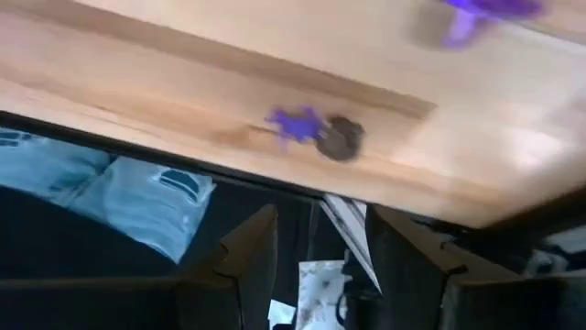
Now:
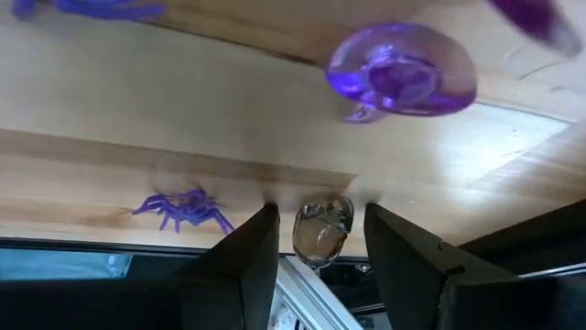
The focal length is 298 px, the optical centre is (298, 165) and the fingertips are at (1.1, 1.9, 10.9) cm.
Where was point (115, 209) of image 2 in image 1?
[241, 124]
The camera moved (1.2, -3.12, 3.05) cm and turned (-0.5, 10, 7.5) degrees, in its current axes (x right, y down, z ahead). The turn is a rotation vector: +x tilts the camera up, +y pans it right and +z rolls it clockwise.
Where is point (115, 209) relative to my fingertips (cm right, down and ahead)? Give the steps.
In image 1: (241, 124)
Lens distortion: small
Corrected for the turn = (241, 124) rotated by (0.5, -10, -7.5) degrees = (179, 131)
Parallax in y = 131 - 209 = -78 px
Pixels from centre = 131 - 165 = -34 px
Depth = (focal length · move down - pixels from centre · move ahead) / parallax = (298 · (-3.12) - (-34) · 3.05) / (-78) = (-929.76 - (-103.7)) / (-78) = -826.06 / (-78) = 10.6 cm
Right of the camera = (x - centre x) · depth / focal length = (115 - 298) · 10.6 / 298 = -6.5 cm
Down from the camera = (y - centre y) · depth / focal length = (209 - 165) · 10.6 / 298 = 1.6 cm
Offset = (right, down, depth) - fingertips = (-6.5, 1.6, 10.6) - (1.1, 1.9, 10.9) = (-7.6, -0.3, -0.3) cm
Would closing now pinch that exact spot? no
